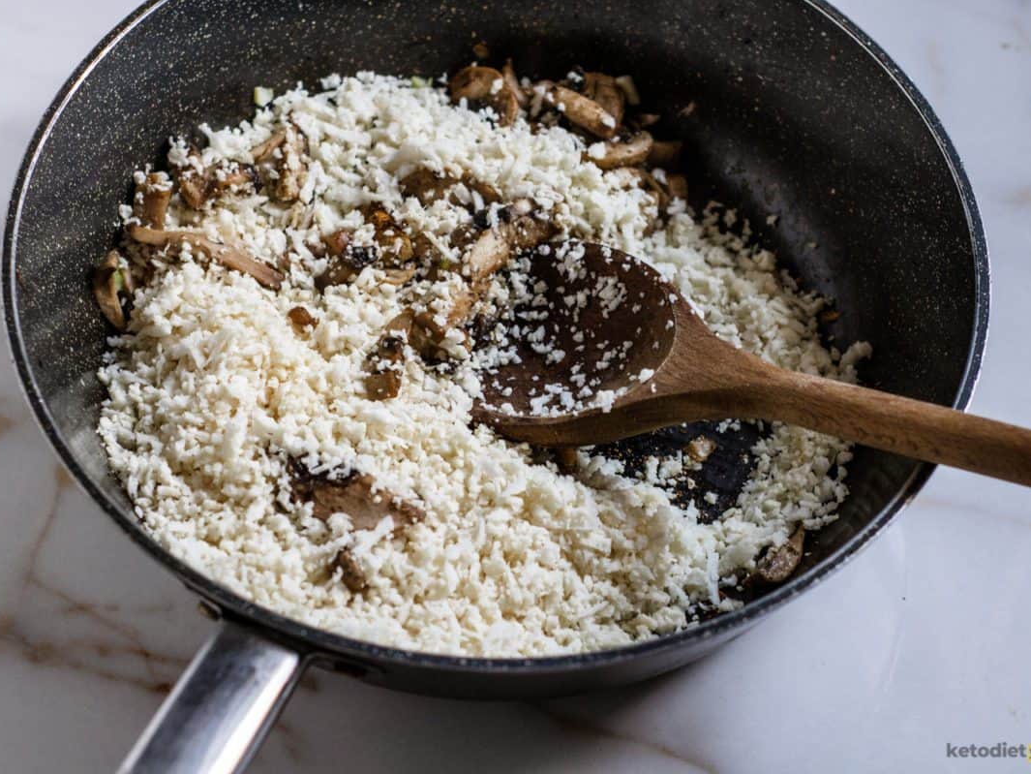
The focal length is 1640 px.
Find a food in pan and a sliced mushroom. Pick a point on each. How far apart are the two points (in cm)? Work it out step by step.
Food in pan: at (379, 364), depth ~ 43.4 cm
Sliced mushroom: at (210, 253), depth ~ 44.5 cm
Offset across the image ~ 5.6 cm
Depth offset = 44.5 - 43.4 = 1.1 cm
Total distance = sqrt(offset across the image**2 + depth offset**2) = sqrt(5.6**2 + 1.1**2) = 5.7 cm
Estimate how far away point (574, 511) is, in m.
0.418
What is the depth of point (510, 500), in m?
0.415
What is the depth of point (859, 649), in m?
0.430
